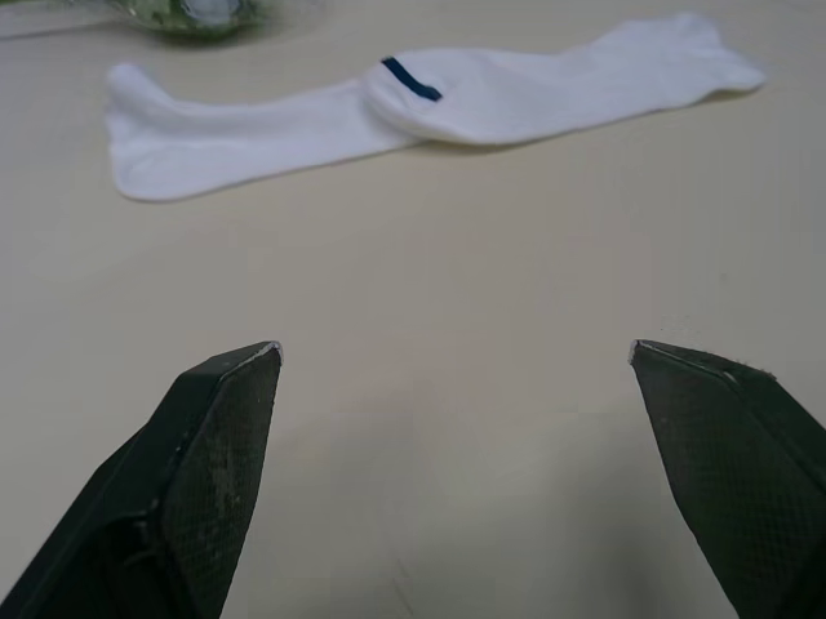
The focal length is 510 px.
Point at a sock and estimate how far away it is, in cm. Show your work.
Position in the image: (176, 148)
Opposite edges: (110, 136), (763, 76)
Apparent span = √((763 − 110)² + (136 − 76)²) = 656 px
True span ≈ 36.1 cm
Depth = focal length × true span / apparent span = 510 × 36.1 / 656 = 28.1 cm
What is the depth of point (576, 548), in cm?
9.8
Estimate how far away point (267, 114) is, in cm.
27.7
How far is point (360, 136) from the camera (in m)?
0.260
